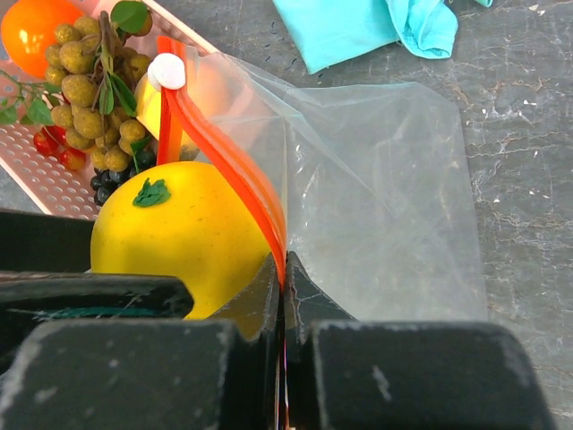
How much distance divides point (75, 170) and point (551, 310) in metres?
0.488

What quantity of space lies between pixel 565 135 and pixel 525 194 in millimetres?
55

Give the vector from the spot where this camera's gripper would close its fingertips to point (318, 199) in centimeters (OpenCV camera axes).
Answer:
(3.2, -3.3, 18.2)

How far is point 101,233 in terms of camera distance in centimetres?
13.3

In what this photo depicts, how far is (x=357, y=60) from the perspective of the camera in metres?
0.325

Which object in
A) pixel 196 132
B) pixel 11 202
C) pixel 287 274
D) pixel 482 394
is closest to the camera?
pixel 482 394

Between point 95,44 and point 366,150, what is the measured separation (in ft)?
0.885

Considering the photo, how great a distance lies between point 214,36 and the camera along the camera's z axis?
1.206ft

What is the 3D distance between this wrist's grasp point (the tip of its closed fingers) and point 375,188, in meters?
0.191

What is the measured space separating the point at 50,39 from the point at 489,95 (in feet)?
1.364

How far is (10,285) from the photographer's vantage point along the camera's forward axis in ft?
0.257

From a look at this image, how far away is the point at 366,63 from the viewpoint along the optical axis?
32.2cm

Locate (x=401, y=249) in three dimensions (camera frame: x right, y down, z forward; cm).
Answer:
(10.2, 3.0, 30.9)

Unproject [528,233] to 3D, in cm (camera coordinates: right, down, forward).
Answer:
(19.8, 1.4, 28.2)

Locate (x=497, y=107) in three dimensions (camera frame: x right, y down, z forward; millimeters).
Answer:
(178, -91, 292)

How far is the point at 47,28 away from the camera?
0.341 metres

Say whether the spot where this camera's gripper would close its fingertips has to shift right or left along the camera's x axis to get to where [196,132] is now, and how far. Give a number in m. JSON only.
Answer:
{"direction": "left", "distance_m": 0.033}

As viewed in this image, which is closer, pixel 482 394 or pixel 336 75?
pixel 482 394

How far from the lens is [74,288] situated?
87 mm

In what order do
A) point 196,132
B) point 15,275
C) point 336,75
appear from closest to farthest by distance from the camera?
1. point 15,275
2. point 196,132
3. point 336,75

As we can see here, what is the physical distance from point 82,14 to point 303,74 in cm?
24.8

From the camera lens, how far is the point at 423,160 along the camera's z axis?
12.07 inches

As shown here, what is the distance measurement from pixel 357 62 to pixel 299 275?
27.4 cm

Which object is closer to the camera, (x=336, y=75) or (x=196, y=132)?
(x=196, y=132)

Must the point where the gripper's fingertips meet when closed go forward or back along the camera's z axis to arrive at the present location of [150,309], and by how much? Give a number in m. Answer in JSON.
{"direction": "back", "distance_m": 0.046}

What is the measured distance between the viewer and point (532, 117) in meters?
0.284
